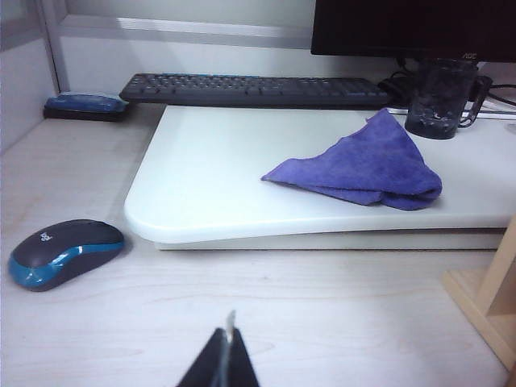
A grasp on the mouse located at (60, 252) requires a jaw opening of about 5.0 cm.
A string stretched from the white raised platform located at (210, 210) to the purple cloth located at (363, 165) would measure 15.9 cm.
